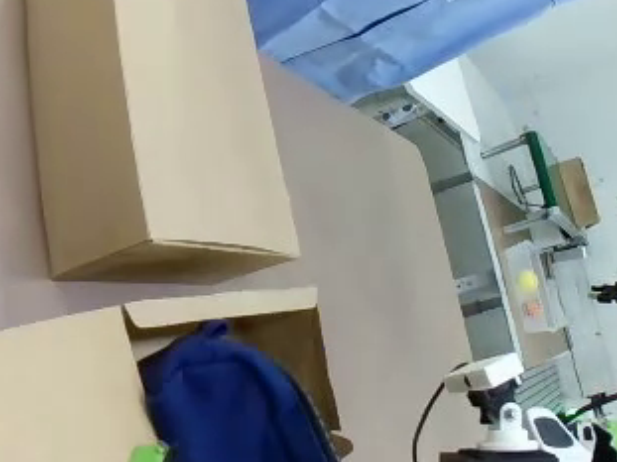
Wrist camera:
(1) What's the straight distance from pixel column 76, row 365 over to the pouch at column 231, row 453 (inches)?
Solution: About 4.7 inches
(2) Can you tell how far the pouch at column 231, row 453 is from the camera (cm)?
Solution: About 40.7 centimeters
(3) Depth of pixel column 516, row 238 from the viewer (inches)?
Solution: About 90.3 inches
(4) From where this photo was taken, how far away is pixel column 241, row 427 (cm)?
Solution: About 41.5 centimeters
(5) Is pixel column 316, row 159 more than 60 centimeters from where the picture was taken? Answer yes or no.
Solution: Yes
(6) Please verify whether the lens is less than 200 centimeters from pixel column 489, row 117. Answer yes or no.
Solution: No
